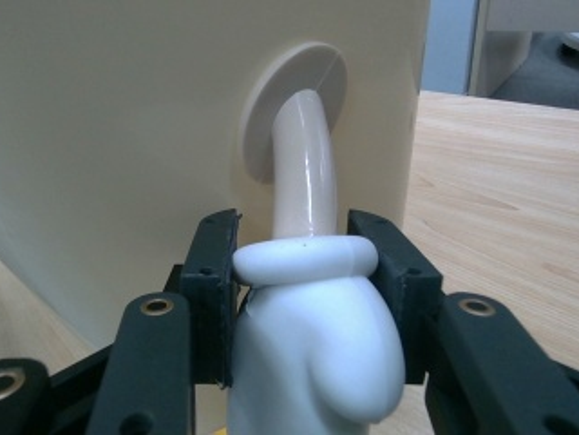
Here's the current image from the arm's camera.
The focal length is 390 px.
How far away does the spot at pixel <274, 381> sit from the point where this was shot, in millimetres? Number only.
74
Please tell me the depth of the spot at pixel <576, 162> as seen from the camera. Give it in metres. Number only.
0.377
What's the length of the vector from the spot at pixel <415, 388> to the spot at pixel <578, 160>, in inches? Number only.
11.0
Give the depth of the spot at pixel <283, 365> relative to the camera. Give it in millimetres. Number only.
74
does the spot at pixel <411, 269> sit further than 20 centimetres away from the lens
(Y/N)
N
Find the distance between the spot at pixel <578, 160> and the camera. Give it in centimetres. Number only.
38.0
